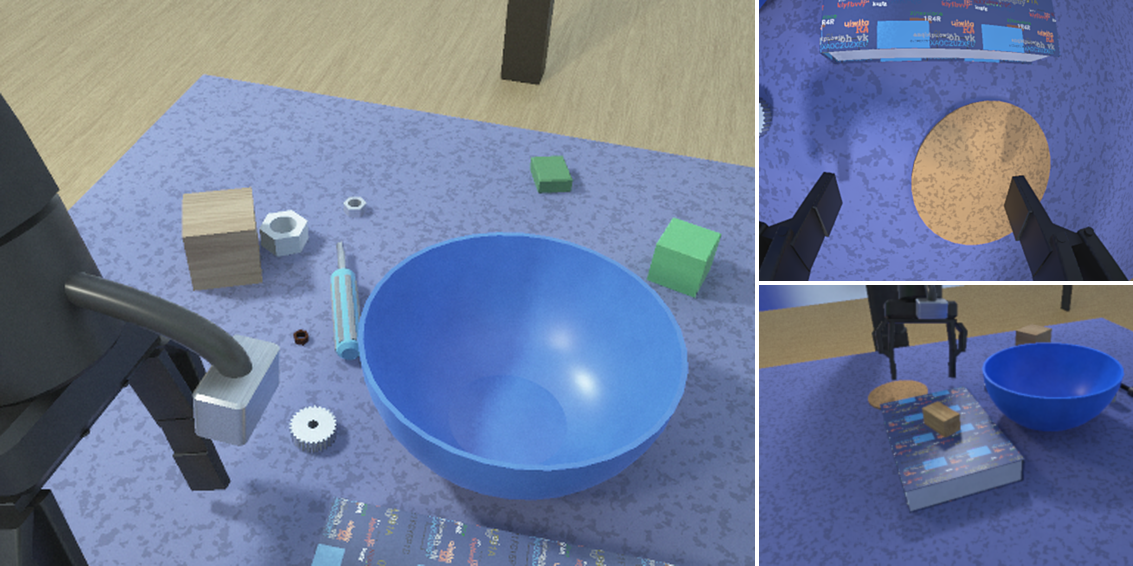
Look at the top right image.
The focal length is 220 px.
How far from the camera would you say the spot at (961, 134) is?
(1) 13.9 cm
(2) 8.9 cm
(1)
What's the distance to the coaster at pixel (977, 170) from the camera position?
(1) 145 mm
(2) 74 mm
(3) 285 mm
(1)
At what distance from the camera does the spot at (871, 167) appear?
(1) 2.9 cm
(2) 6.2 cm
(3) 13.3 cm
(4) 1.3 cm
(3)
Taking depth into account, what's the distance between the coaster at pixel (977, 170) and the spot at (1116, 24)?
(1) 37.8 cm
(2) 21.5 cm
(2)
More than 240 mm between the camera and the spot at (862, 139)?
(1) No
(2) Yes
(1)
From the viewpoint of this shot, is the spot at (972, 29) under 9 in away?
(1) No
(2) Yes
(2)
